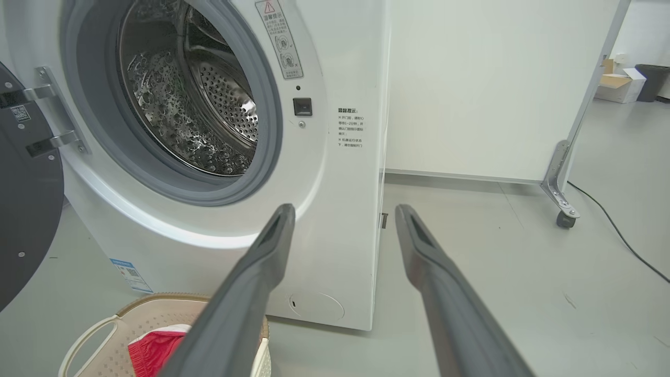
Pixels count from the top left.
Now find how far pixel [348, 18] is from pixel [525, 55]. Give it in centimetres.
77.8
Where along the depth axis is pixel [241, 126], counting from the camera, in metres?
0.771
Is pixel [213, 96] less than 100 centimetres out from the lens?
Yes
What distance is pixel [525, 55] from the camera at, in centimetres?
73.1
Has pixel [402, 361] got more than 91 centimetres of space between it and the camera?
No
